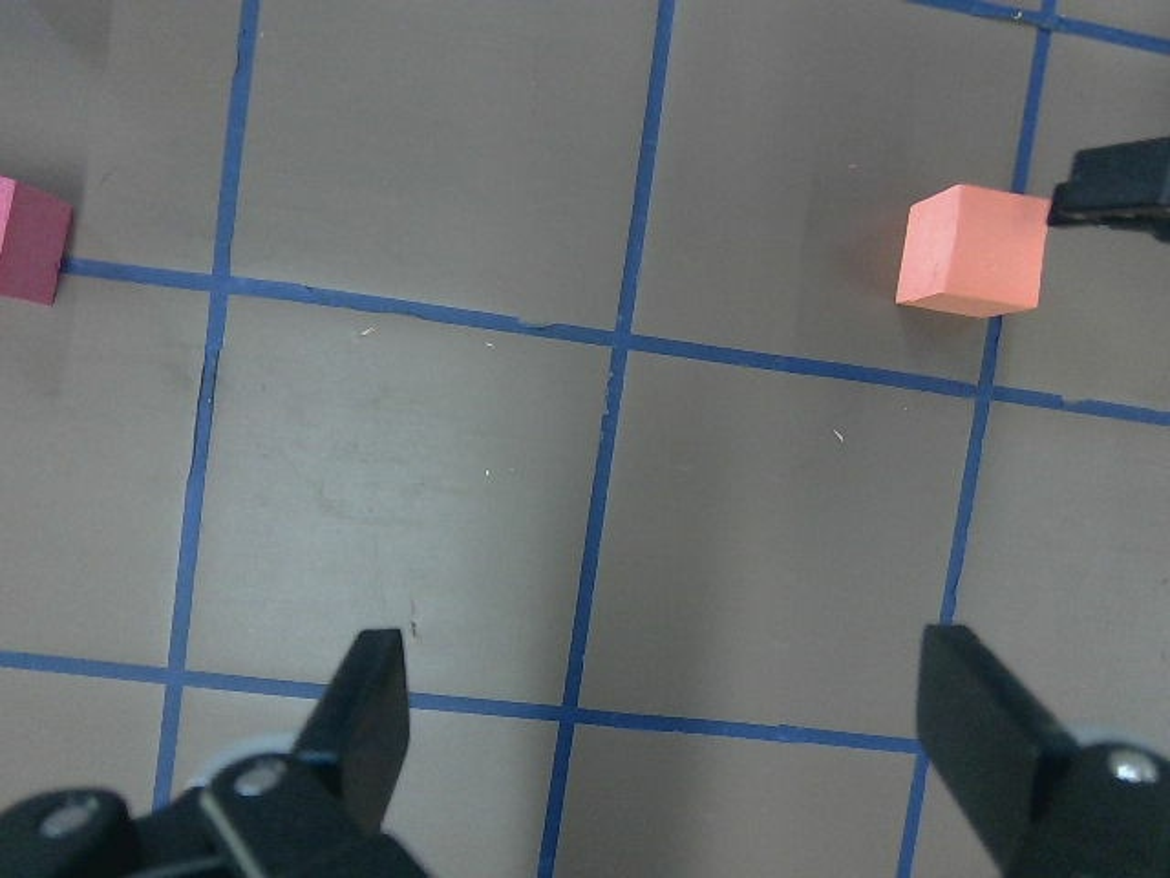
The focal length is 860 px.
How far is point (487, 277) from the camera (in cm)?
51.2
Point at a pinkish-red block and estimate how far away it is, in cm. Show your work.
Position in the image: (33, 218)
Endpoints: (35, 189), (35, 300)
Apparent span = 300 - 189 = 111 px
Actual span ≈ 6.0 cm
Depth = focal length · actual span / apparent span = 860 · 6.0 / 111 = 46.5 cm
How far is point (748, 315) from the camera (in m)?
0.53
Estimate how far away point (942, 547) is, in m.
0.55
